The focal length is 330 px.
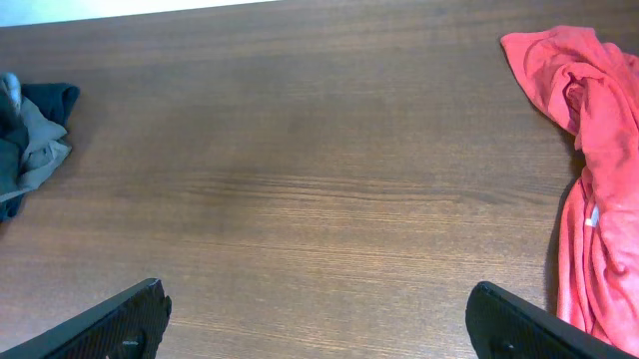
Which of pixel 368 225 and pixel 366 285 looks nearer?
pixel 366 285

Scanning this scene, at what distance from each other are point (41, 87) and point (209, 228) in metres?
0.477

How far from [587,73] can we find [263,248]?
46.5 cm

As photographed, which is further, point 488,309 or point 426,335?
point 426,335

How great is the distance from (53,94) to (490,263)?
0.762 metres

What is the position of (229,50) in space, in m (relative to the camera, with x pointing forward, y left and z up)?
(0.595, 0.161, 0.237)

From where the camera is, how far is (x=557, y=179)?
39.7 centimetres

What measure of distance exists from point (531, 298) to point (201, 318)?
378 millimetres

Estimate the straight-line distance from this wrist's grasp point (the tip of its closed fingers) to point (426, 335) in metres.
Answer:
0.310

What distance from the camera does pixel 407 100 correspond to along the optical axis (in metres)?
0.484

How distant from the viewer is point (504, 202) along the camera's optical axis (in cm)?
39.5

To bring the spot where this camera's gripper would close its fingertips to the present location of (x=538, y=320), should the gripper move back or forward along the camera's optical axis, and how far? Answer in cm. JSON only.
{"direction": "back", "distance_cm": 2.7}

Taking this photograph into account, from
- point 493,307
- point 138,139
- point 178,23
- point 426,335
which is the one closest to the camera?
point 493,307

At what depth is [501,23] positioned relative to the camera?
0.520 meters

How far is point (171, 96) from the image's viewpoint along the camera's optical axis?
56.8 centimetres

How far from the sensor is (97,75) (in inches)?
24.65

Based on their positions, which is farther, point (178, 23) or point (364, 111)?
point (178, 23)

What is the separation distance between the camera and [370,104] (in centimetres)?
49.2

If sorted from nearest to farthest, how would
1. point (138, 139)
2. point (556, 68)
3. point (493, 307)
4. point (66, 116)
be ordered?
point (493, 307), point (556, 68), point (138, 139), point (66, 116)

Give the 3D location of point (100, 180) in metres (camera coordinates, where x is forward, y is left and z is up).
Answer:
(0.511, 0.344, -0.003)

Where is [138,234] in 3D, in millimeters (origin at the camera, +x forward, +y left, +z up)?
(458, 253, -80)

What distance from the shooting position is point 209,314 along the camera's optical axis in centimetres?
39.4

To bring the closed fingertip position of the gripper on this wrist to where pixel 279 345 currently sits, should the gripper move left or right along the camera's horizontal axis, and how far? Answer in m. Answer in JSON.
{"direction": "left", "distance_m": 0.042}

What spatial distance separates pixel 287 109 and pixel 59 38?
0.582 meters

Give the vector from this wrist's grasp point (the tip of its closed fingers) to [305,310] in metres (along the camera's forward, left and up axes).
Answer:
(0.283, 0.013, -0.119)

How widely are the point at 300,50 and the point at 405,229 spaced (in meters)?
0.361

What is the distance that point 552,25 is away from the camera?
0.502m
